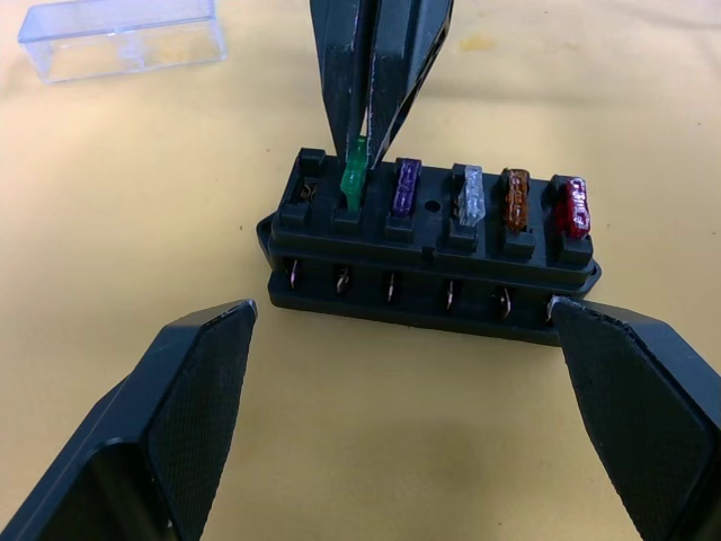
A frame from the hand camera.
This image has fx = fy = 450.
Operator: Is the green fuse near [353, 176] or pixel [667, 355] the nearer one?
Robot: Pixel [667, 355]
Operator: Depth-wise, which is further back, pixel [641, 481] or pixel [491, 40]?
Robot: Pixel [491, 40]
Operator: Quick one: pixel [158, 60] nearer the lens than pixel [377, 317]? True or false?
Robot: False
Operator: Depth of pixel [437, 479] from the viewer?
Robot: 11.2 cm
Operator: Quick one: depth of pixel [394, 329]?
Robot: 14.0 cm
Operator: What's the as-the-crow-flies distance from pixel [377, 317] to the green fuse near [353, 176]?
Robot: 4.4 cm
